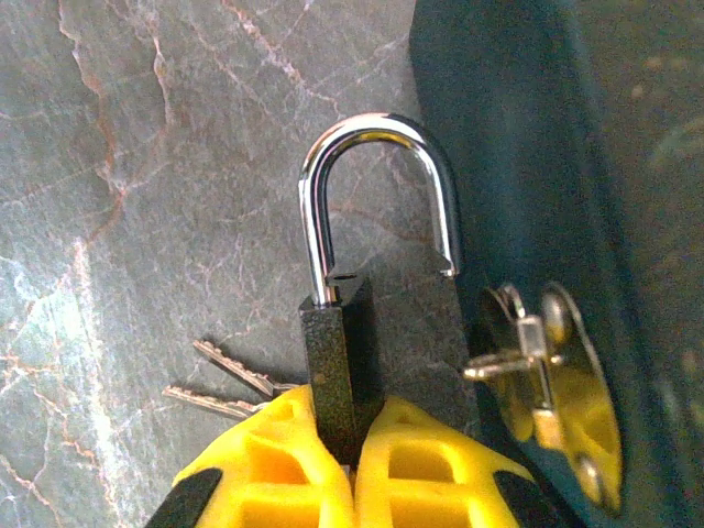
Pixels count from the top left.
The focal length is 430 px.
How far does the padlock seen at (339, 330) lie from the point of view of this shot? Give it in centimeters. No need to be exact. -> around 7 cm
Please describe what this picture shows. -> A yellow gripper holds an open padlock with a black body and keys attached, above a grey marbled surface and beside a dark blue-green object fitted with a metal latch.
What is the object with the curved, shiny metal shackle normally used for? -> Locking things securely.
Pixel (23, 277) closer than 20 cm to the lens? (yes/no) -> yes
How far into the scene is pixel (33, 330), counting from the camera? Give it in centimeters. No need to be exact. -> around 11 cm
